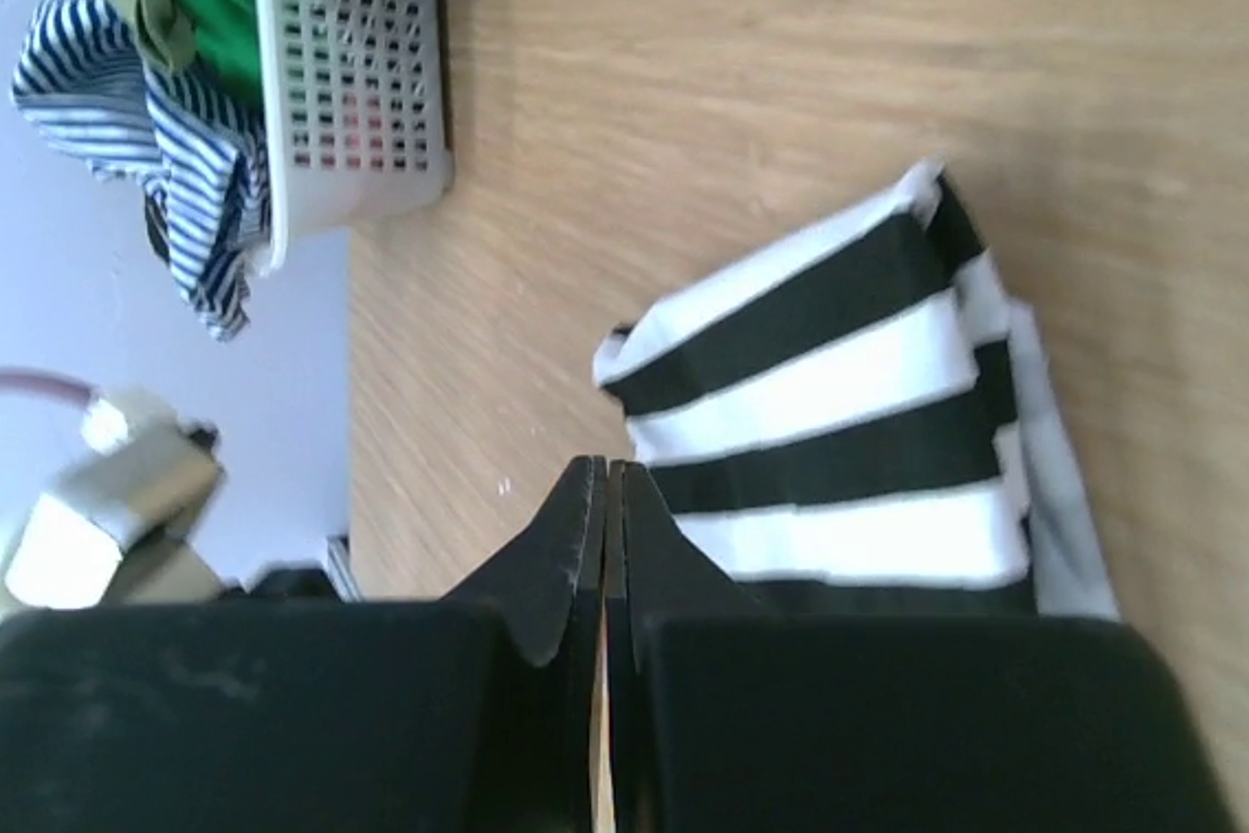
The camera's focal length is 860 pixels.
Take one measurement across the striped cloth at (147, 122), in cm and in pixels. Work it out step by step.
Physical span ≈ 18.7 cm
Edges: (44, 2), (252, 244)
Apparent span = sqrt((252 - 44)^2 + (244 - 2)^2) = 319 px
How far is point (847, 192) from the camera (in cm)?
23.9
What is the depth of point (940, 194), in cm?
17.6
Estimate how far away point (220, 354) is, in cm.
74.8
